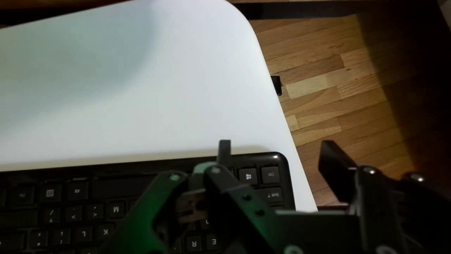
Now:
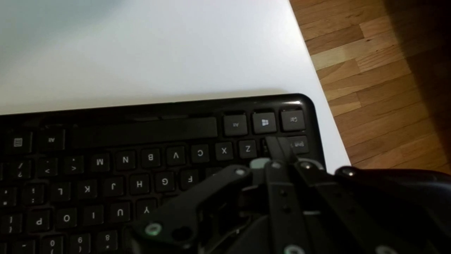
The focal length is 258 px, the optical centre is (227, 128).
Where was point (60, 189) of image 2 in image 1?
[83, 232]
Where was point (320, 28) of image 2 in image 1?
[304, 57]
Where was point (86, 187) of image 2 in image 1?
[105, 230]
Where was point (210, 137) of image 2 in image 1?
hidden
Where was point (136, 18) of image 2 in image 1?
[146, 86]
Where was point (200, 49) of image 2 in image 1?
[197, 113]
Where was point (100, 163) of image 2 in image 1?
[116, 210]
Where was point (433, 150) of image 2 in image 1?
[407, 172]
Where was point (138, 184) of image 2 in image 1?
hidden
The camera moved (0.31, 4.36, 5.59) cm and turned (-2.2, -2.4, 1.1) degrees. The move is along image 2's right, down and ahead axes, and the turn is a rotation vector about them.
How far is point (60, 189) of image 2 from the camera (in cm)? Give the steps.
Same point in image 1: (83, 232)
Lens distortion: small
Corrected for the turn = (83, 232) rotated by (2.2, 2.4, -1.1) degrees = (101, 221)
Shift in x = 101 - 60 = 41 px
Pixels from centre = 101 - 227 = -126 px
Depth = (focal length * move right - pixels from centre * move ahead) / shift = (258 * 0.31 - (-126) * 5.59) / 41 = (79.98 - (-704.34)) / 41 = 784.32 / 41 = 19.1 cm
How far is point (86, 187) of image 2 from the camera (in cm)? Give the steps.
Same point in image 1: (105, 230)
Lens distortion: small
Corrected for the turn = (105, 230) rotated by (2.2, 2.4, -1.1) degrees = (121, 219)
Shift in x = 121 - 86 = 35 px
Pixels from centre = 121 - 227 = -106 px
Depth = (focal length * move right - pixels from centre * move ahead) / shift = (258 * 0.31 - (-106) * 5.59) / 35 = (79.98 - (-592.54)) / 35 = 672.52 / 35 = 19.2 cm
